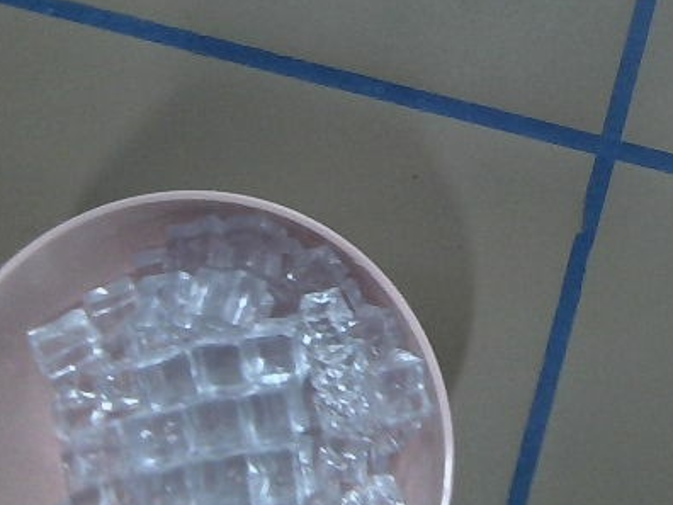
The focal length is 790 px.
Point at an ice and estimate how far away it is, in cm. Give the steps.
Position in the image: (63, 344)
Opposite edges: (54, 322), (75, 365)
Span in pixels = √((75 − 54)² + (365 − 322)²) = 48 px
Physical span ≈ 2.1 cm
Depth = focal length × physical span ÷ span in pixels = 790 × 2.1 ÷ 48 = 34.6 cm
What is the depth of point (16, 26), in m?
0.398
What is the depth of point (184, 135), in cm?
39.5
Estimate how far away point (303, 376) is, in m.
0.333
